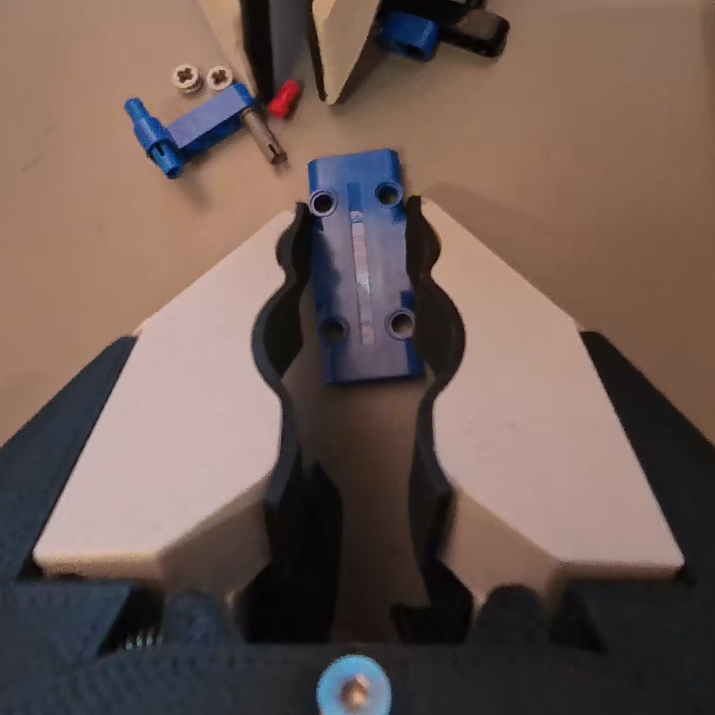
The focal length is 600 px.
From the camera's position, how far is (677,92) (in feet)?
0.469

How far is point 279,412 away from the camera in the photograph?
0.082m

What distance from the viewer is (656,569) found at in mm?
66

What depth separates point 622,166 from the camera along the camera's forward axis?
143 mm

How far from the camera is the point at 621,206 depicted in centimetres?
14.2

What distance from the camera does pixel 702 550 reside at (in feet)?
0.221

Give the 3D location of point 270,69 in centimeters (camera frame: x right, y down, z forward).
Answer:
(-2.3, -7.6, 14.8)

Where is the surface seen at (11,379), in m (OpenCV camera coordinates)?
(-0.088, 0.004, 0.157)

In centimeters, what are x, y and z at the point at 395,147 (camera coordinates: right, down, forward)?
(1.0, -5.5, 15.1)

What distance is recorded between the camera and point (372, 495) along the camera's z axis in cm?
14.3

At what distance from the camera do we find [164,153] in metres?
0.146

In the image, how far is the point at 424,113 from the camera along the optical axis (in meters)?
0.151
